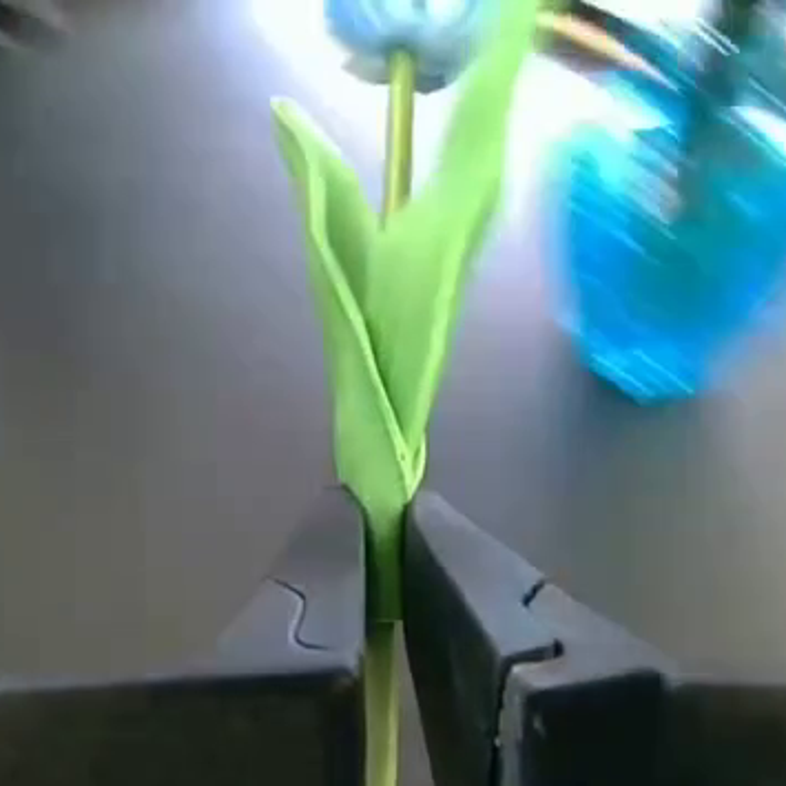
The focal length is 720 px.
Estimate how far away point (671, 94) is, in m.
0.199
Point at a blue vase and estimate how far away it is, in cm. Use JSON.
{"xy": [700, 224], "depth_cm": 21.2}
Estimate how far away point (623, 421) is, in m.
0.264
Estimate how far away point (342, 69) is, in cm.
43.1
